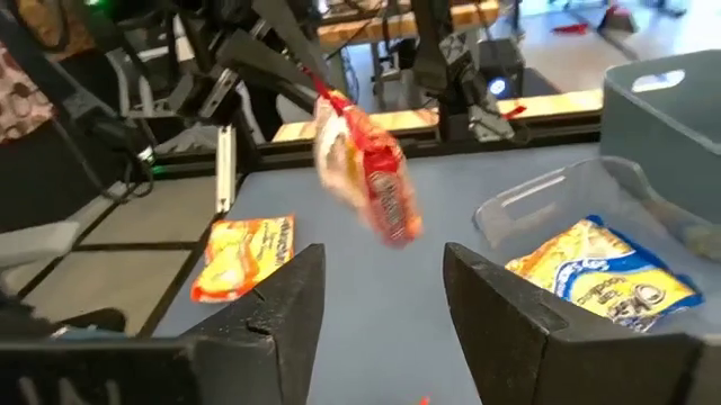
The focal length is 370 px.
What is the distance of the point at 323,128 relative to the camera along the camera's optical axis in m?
0.238

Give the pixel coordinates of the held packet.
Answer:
(366, 169)

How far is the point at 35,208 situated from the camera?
2.005 meters

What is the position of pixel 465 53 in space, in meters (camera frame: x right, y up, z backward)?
(0.150, 0.205, -0.509)

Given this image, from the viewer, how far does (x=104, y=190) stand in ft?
7.867

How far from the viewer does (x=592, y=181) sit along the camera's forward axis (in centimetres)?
36.1

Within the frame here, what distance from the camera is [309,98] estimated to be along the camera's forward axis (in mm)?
260

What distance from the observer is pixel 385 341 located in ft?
1.144

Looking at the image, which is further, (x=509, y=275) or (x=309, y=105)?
(x=309, y=105)

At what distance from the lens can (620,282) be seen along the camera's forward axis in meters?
0.319

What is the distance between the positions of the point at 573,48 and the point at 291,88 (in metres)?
3.715

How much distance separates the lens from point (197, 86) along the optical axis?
10.90 inches

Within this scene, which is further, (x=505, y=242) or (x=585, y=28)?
(x=585, y=28)

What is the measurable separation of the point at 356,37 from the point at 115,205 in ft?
6.251

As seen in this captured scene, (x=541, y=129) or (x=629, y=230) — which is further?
(x=541, y=129)

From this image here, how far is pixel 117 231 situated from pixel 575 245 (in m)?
2.382

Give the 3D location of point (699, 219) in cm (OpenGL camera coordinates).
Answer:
(32.6, -1.9, -34.7)

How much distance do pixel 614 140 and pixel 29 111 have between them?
2575mm
